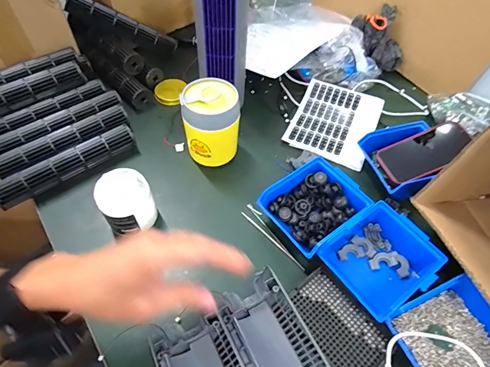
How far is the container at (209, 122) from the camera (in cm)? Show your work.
Endpoints: (209, 78), (209, 167)
Real size ~ 15.2 cm
Size in pixels = 167 - 78 = 89 px
Focal length ~ 320 px
Depth = focal length * real size / size in pixels = 320 * 15.2 / 89 = 54.7 cm
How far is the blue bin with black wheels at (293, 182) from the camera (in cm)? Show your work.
Endpoints: (281, 231), (345, 173)
Real size ~ 13.4 cm
Size in pixels = sqrt((345 - 281)**2 + (231 - 173)**2) = 86 px
Depth = focal length * real size / size in pixels = 320 * 13.4 / 86 = 49.9 cm
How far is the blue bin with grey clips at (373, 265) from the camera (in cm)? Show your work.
Endpoints: (354, 215), (424, 291)
Real size ~ 14.5 cm
Size in pixels = sqrt((424 - 354)**2 + (291 - 215)**2) = 103 px
Depth = focal length * real size / size in pixels = 320 * 14.5 / 103 = 45.0 cm
